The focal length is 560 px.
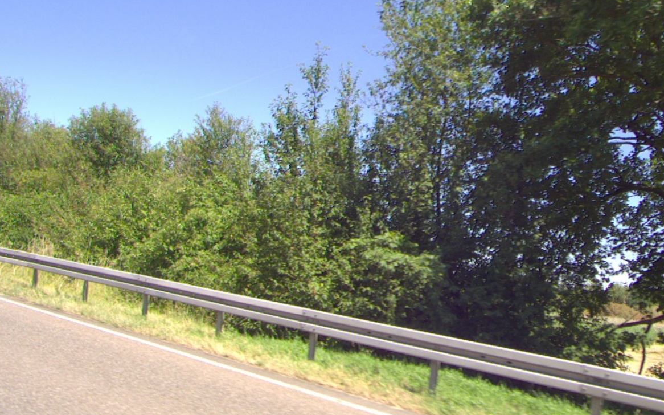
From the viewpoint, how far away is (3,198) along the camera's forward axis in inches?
860

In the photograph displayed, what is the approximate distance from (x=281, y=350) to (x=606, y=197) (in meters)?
9.58

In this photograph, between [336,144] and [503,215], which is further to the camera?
[336,144]

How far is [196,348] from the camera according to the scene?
8.17 m

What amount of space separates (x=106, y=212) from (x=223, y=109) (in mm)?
4647

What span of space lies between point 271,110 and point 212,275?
3.87 m

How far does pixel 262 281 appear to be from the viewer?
13079 millimetres

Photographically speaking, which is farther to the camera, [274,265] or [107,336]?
[274,265]

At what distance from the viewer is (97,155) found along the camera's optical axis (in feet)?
72.2

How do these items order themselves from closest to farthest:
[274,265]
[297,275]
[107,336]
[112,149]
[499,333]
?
[107,336], [499,333], [297,275], [274,265], [112,149]

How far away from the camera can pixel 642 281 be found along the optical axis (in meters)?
12.6

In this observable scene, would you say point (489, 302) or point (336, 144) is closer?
point (489, 302)

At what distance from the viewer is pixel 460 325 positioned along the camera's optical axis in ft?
33.1

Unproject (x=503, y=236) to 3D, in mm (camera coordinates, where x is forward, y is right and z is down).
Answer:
(9914, 3113, 495)

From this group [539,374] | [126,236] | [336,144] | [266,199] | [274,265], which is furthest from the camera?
[126,236]

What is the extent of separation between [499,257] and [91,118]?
17.3 m

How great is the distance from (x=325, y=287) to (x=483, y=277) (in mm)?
3025

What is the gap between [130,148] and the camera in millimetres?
22202

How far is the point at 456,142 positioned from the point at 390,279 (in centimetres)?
302

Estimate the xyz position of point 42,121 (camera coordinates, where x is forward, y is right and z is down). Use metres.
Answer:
(34.43, -15.67, -4.39)

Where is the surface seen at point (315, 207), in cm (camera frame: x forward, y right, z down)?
(1418, -36, 0)

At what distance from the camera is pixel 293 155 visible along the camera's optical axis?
13.2m

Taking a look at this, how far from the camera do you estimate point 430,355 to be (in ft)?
21.8
